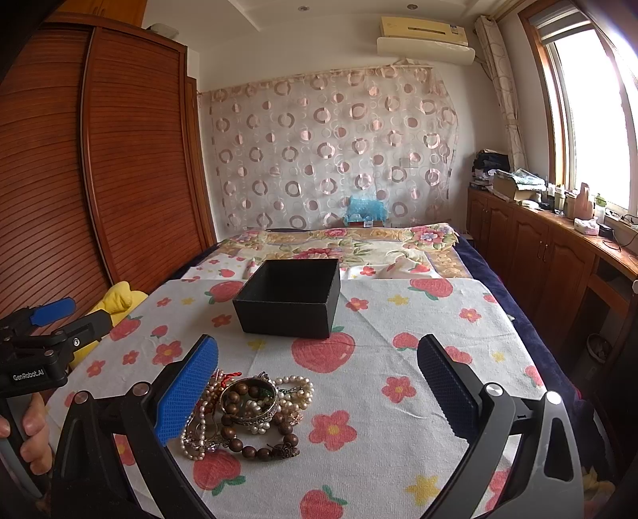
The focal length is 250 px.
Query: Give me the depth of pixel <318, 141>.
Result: About 192.1 cm.
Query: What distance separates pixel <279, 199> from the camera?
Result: About 218.9 cm.
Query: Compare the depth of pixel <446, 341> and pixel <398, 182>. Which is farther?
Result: Pixel <398, 182>.
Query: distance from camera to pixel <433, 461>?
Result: About 14.4 cm.
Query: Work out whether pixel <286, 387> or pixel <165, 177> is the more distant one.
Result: Pixel <165, 177>.
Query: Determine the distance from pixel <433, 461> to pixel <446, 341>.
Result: About 16.3 cm.
